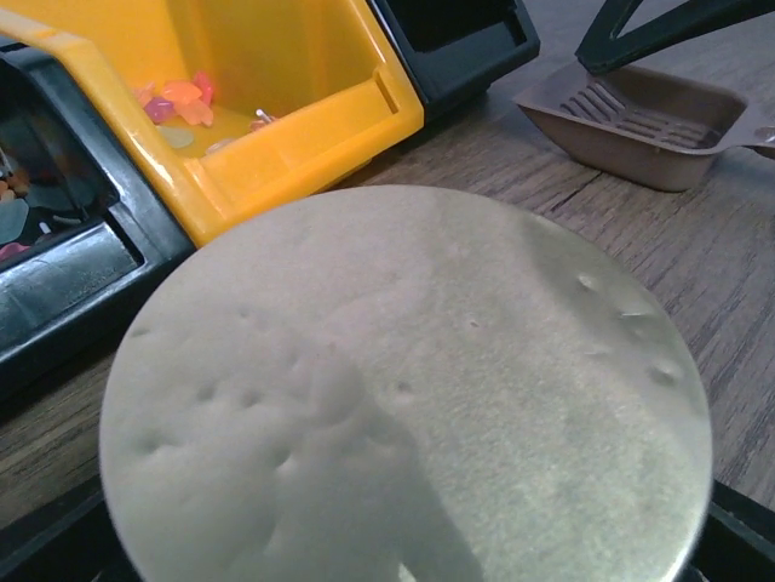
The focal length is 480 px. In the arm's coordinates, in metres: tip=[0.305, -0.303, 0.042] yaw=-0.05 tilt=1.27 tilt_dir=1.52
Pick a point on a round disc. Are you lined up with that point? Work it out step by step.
Round disc: at (389, 376)
Going straight down, the gripper lands at: (395, 468)
Offset right in the picture ≈ -0.001 m
Offset up in the picture ≈ -0.007 m (measured parallel to the ground, though from here the point appears above the landing spot)
Picture right, in the arm's axes = (cos(yaw), sin(yaw)) = (cos(-0.05), sin(-0.05)) = (0.999, -0.050)
Picture up, in the arm's axes = (-sin(yaw), cos(yaw)) = (0.050, 0.999)
Move = offset right · picture right + offset up · picture up = -0.001 · (0.999, -0.050) + (-0.007) · (0.050, 0.999) = (-0.001, -0.007) m
Goal = tip + move = (0.305, -0.303) + (-0.001, -0.007) = (0.304, -0.310) m
Length of the move = √((-0.001)² + (-0.007)²) = 0.007 m
Lined up (within 0.02 m)? 0.007 < 0.02, so yes
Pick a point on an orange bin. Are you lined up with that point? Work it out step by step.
Orange bin: at (316, 63)
Going straight down, the gripper lands at: (395, 468)
Offset right in the picture ≈ -0.035 m
Offset up in the picture ≈ 0.188 m
Picture right, in the arm's axes = (cos(yaw), sin(yaw)) = (cos(-0.05), sin(-0.05)) = (0.999, -0.050)
Picture up, in the arm's axes = (-sin(yaw), cos(yaw)) = (0.050, 0.999)
Move = offset right · picture right + offset up · picture up = -0.035 · (0.999, -0.050) + 0.188 · (0.050, 0.999) = (-0.026, 0.190) m
Goal = tip + move = (0.305, -0.303) + (-0.026, 0.190) = (0.279, -0.113) m
Length of the move = √((-0.026)² + 0.190²) = 0.192 m
Lined up (within 0.02 m)? 0.192 ≥ 0.02, so no
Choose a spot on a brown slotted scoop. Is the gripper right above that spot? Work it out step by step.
Brown slotted scoop: at (652, 127)
Going straight down, the gripper lands at: (395, 468)
Offset right in the picture ≈ 0.147 m
Offset up in the picture ≈ 0.212 m
Picture right, in the arm's axes = (cos(yaw), sin(yaw)) = (cos(-0.05), sin(-0.05)) = (0.999, -0.050)
Picture up, in the arm's axes = (-sin(yaw), cos(yaw)) = (0.050, 0.999)
Move = offset right · picture right + offset up · picture up = 0.147 · (0.999, -0.050) + 0.212 · (0.050, 0.999) = (0.157, 0.204) m
Goal = tip + move = (0.305, -0.303) + (0.157, 0.204) = (0.462, -0.099) m
Length of the move = √(0.157² + 0.204²) = 0.257 m
Lined up (within 0.02 m)? 0.257 ≥ 0.02, so no
